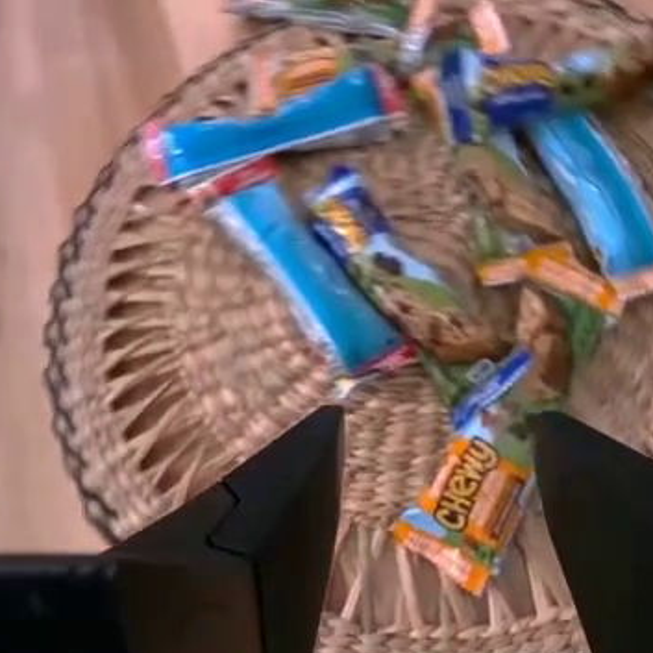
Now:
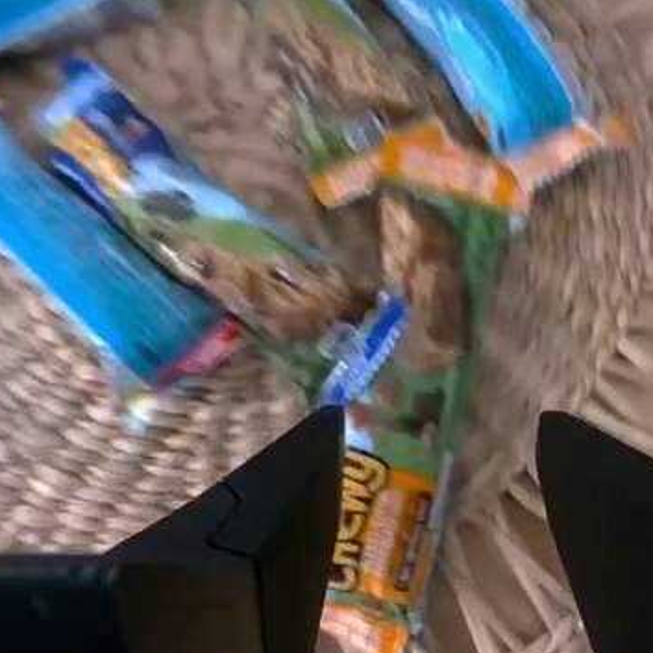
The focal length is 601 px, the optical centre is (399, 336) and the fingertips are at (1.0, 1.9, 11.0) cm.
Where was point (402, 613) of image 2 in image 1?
[490, 556]
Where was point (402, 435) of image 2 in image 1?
[513, 437]
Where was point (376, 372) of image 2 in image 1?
[503, 394]
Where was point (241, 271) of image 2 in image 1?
[428, 313]
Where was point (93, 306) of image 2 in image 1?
[322, 317]
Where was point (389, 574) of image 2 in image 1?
[487, 525]
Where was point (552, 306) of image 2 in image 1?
[625, 382]
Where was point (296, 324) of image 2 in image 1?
[456, 354]
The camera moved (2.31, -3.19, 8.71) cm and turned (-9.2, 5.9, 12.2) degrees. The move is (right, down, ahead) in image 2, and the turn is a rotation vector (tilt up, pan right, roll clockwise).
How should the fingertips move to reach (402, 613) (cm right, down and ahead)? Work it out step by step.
Same point in image 1: (490, 556)
Lens distortion: small
Without the rotation = (490, 556) rotated by (9.2, -5.9, -12.2) degrees = (457, 434)
Parallax in y = 434 - 613 = -179 px
Pixels from centre = 434 - 336 = 98 px
Depth = (focal length * move down - pixels from centre * move ahead) / parallax = (601 * (-3.19) - 98 * 8.71) / (-179) = (-1917.19 - 853.58) / (-179) = -2770.77 / (-179) = 15.5 cm
Right of the camera = (x - centre x) * depth / focal length = (402 - 399) * 15.5 / 601 = 0.1 cm
Down from the camera = (y - centre y) * depth / focal length = (613 - 336) * 15.5 / 601 = 7.1 cm
Offset = (right, down, depth) - fingertips = (0.1, 7.1, 15.5) - (1.0, 1.9, 11.0) = (-0.9, 5.2, 4.5) cm
Is that point where the fingertips would close? no
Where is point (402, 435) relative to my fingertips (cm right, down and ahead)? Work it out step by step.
Same point in image 1: (513, 437)
Lens distortion: small
Without the rotation = (513, 437) rotated by (9.2, -5.9, -12.2) degrees = (457, 320)
Parallax in y = 320 - 435 = -115 px
Pixels from centre = 320 - 336 = -16 px
Depth = (focal length * move down - pixels from centre * move ahead) / parallax = (601 * (-3.19) - (-16) * 8.71) / (-115) = (-1917.19 - (-139.36)) / (-115) = -1777.83 / (-115) = 15.5 cm
Right of the camera = (x - centre x) * depth / focal length = (402 - 399) * 15.5 / 601 = 0.1 cm
Down from the camera = (y - centre y) * depth / focal length = (435 - 336) * 15.5 / 601 = 2.6 cm
Offset = (right, down, depth) - fingertips = (0.1, 2.6, 15.5) - (1.0, 1.9, 11.0) = (-0.9, 0.7, 4.5) cm
Is that point where the fingertips would close? no
